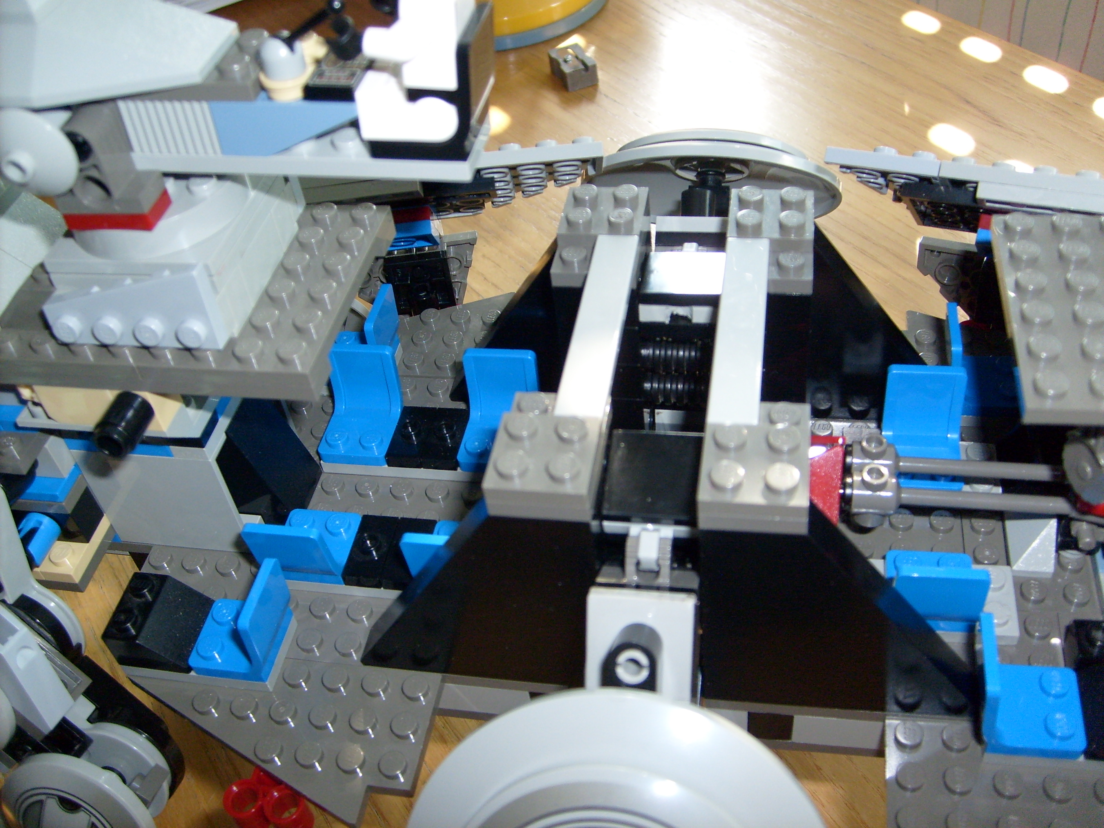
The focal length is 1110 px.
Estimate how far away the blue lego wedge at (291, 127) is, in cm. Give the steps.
Edges: (216, 133), (356, 107)
Physical span ≈ 2.2 cm
Span in pixels = √((356 − 216)² + (133 − 107)²) = 142 px
Distance from the camera = focal length × physical span ÷ span in pixels = 1110 × 2.2 ÷ 142 = 17.2 cm
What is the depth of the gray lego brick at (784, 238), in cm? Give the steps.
Edges: (770, 189), (770, 293)
Physical span ≈ 1.9 cm
Span in pixels = 293 − 189 = 104 px
Distance from the camera = focal length × physical span ÷ span in pixels = 1110 × 1.9 ÷ 104 = 20.3 cm
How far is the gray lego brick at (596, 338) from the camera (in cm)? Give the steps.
Edges: (617, 235), (579, 418)
Physical span ≈ 3.3 cm
Span in pixels = √((617 − 579)² + (418 − 235)²) = 187 px
Distance from the camera = focal length × physical span ÷ span in pixels = 1110 × 3.3 ÷ 187 = 19.6 cm
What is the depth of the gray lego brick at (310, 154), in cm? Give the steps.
Edges: (131, 154), (473, 163)
Physical span ≈ 5.2 cm
Span in pixels = √((473 − 131)² + (163 − 154)²) = 342 px
Distance from the camera = focal length × physical span ÷ span in pixels = 1110 × 5.2 ÷ 342 = 16.9 cm
